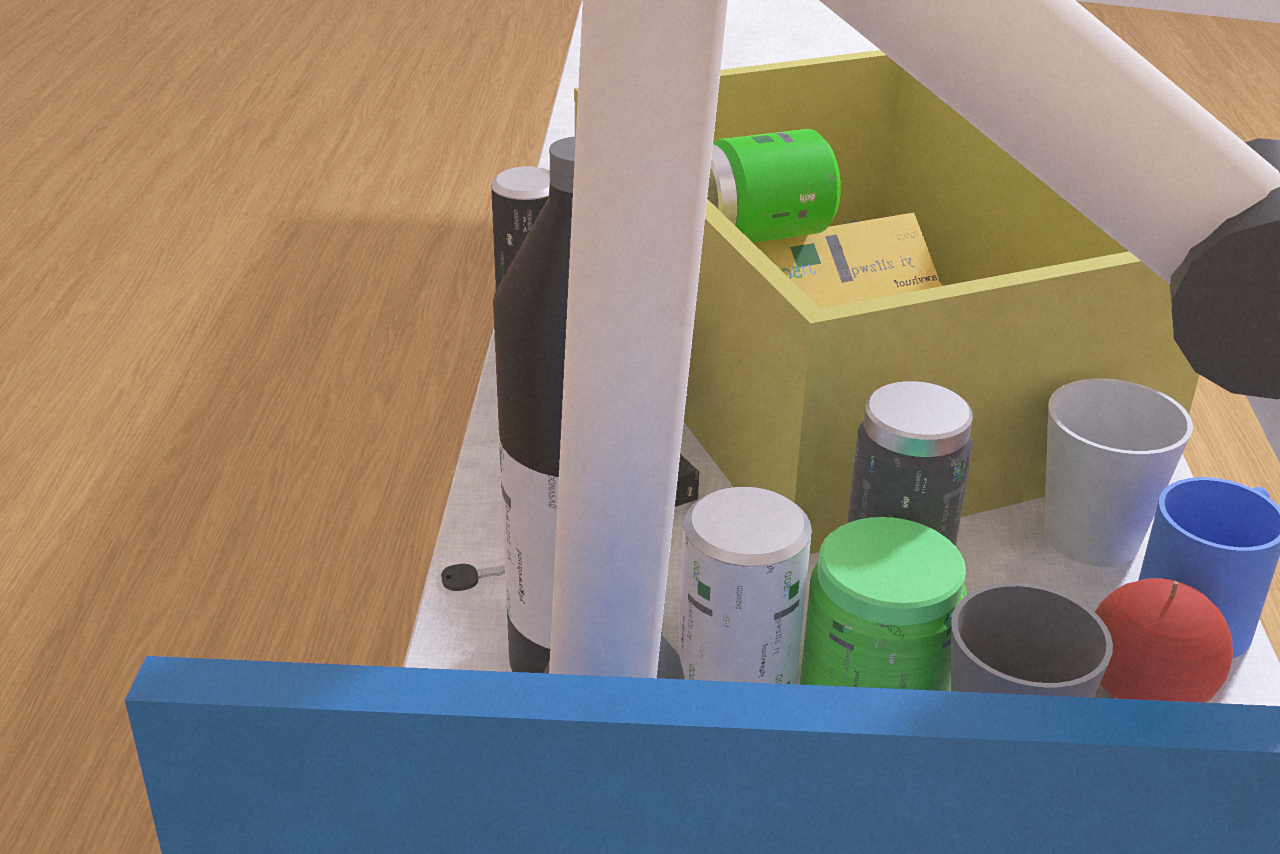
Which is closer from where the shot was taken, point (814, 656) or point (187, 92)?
point (814, 656)

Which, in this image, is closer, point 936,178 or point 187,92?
point 936,178

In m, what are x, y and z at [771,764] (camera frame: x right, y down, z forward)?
(0.040, 0.103, 0.447)

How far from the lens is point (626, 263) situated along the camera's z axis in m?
0.51

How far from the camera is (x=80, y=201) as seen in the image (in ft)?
9.54

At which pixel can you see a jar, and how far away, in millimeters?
(882, 607), 739 millimeters

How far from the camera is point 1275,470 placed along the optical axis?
218.2 cm

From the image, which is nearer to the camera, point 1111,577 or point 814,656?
point 814,656

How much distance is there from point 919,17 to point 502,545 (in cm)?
55.8

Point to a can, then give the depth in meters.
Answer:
(743, 587), 0.739 meters

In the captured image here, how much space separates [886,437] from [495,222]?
417 mm

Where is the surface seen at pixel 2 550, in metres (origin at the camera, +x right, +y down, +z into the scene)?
(-0.859, 0.166, 1.977)

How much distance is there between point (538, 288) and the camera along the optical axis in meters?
0.69

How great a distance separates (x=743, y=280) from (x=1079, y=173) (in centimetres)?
45.9

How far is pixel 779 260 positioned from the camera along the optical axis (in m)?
1.06

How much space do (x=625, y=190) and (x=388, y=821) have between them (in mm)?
220

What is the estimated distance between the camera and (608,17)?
46.4cm

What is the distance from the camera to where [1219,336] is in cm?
46.2

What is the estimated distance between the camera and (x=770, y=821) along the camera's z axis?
46.0cm
